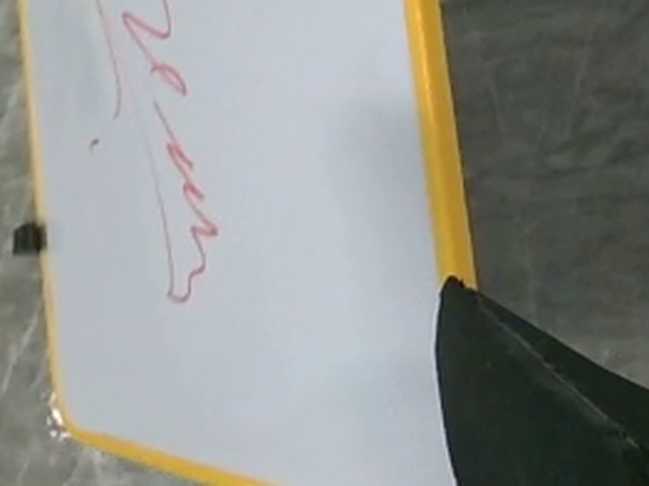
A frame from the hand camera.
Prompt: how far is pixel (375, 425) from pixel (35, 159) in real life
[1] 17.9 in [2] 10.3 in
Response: 2

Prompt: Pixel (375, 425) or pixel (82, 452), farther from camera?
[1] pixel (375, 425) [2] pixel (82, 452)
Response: 2

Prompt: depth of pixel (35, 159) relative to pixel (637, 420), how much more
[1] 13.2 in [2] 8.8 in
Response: 1

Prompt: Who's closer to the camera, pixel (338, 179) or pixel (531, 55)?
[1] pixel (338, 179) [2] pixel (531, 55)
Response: 1

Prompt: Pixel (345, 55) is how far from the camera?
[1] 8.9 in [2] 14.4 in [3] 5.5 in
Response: 1

